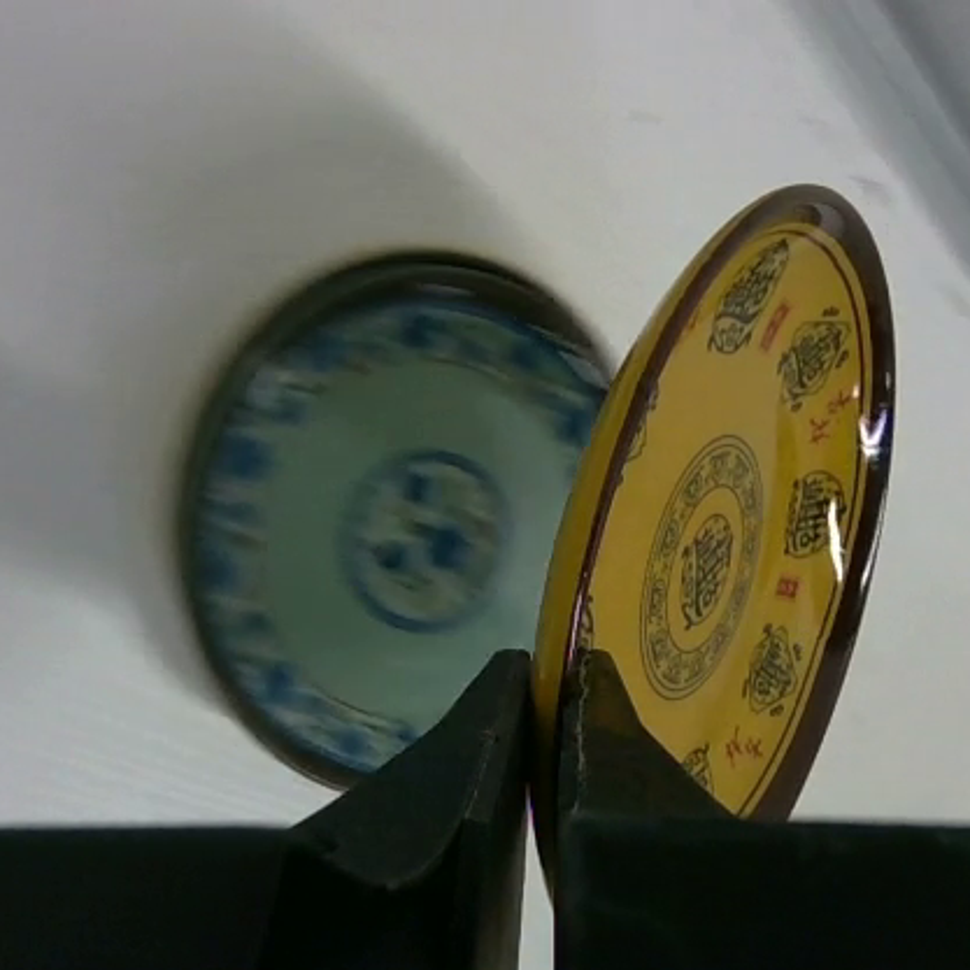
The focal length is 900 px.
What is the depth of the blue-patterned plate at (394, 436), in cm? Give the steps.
Actual span ≈ 14.6 cm
Edge pixels: (297, 767), (447, 256)
Span in the image = √((447 − 297)² + (767 − 256)²) = 533 px
Depth = focal length × actual span / span in the image = 900 × 14.6 / 533 = 24.7 cm
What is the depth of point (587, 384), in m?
0.280
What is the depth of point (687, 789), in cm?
8.7
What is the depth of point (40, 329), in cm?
20.6
